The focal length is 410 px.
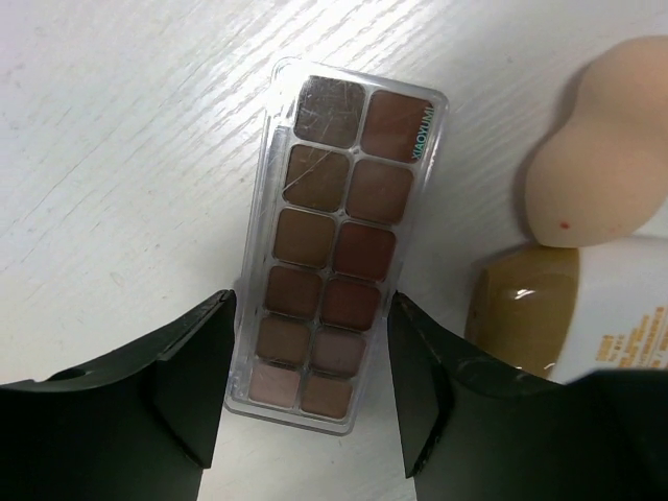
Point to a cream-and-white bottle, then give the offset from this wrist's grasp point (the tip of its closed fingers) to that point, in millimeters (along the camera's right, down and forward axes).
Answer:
(585, 313), offset (81, 1, -30)

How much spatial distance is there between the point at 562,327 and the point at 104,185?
0.16m

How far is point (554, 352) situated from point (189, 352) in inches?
4.18

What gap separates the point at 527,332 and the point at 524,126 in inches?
2.49

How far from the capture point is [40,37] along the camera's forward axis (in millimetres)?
131

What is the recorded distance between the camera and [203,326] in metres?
0.11

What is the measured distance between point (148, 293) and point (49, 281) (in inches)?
1.65

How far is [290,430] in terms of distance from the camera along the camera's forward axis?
0.18m

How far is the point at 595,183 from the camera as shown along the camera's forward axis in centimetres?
10.2

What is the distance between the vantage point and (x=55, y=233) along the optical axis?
155 mm

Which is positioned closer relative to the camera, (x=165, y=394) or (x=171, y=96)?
(x=165, y=394)

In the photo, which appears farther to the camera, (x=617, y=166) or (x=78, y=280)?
(x=78, y=280)

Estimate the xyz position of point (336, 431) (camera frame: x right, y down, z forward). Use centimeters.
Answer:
(0.4, 7.5, 17.2)

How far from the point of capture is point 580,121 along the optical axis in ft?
0.34

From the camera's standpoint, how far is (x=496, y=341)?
0.422ft

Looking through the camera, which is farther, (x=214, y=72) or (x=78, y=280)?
(x=78, y=280)

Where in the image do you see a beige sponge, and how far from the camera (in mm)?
[605,157], 99 mm

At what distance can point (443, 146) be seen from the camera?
13.0 cm

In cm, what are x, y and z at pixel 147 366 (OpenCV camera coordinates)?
(-3.4, 2.2, 7.8)
